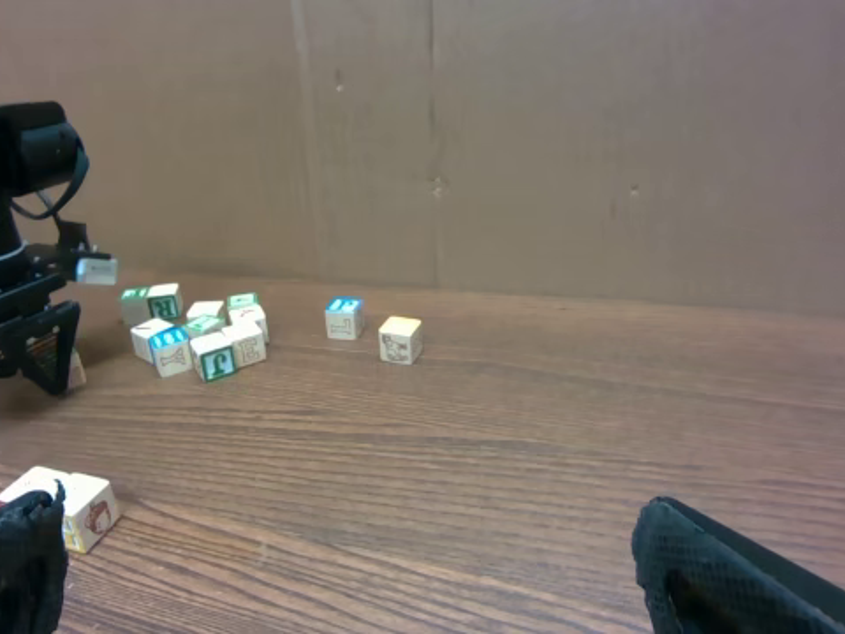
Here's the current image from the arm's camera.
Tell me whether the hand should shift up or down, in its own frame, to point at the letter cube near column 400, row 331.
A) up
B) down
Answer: B) down
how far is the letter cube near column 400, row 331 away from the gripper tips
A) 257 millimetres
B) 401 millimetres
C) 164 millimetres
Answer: B) 401 millimetres
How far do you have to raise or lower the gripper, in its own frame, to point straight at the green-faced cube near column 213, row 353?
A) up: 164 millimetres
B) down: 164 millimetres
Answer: B) down: 164 millimetres
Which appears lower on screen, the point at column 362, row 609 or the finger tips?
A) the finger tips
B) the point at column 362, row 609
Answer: B) the point at column 362, row 609
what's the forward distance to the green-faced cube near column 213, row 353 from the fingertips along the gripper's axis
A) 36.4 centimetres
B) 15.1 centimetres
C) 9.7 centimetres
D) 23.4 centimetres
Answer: A) 36.4 centimetres
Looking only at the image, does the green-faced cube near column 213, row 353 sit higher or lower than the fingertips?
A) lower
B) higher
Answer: B) higher
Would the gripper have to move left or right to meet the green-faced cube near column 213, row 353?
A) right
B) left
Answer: B) left
